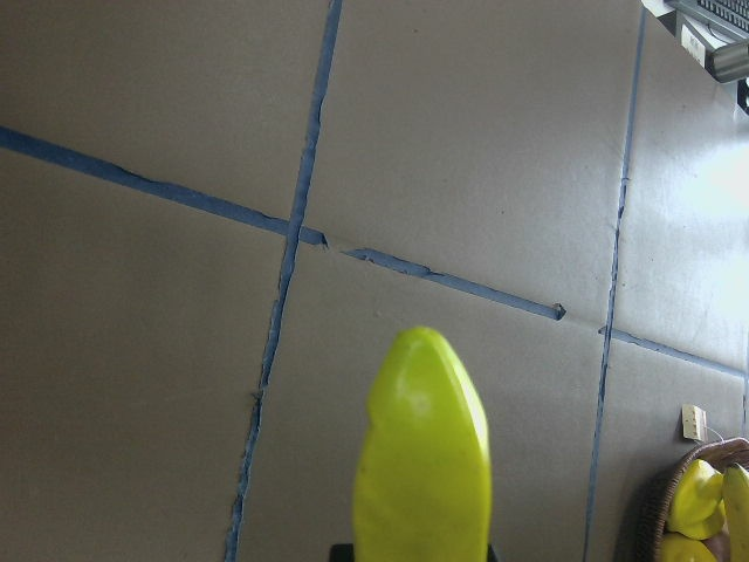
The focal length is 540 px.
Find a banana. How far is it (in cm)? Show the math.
Location: (423, 486)
Opposite edges: (364, 444), (487, 444)
Size in pixels = 487 - 364 = 123 px
Physical size ≈ 3.0 cm
Distance from the camera = focal length * physical size / size in pixels = 540 * 3.0 / 123 = 13.2 cm
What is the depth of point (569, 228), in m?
0.55
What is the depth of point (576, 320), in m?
0.56
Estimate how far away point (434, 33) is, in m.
0.44
